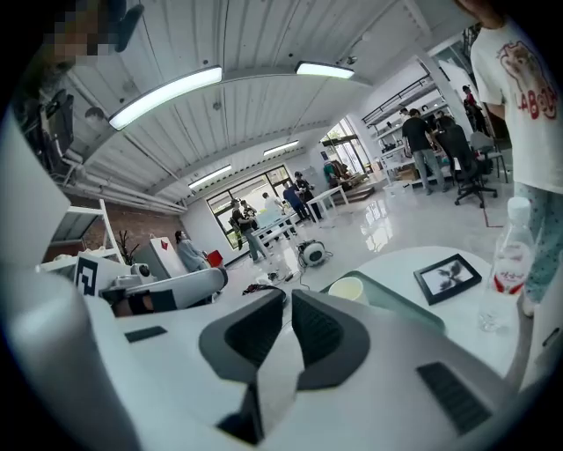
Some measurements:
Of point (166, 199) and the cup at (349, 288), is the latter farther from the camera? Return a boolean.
False
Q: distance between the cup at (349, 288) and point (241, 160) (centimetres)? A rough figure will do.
439 cm
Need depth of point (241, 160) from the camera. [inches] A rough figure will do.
149 in
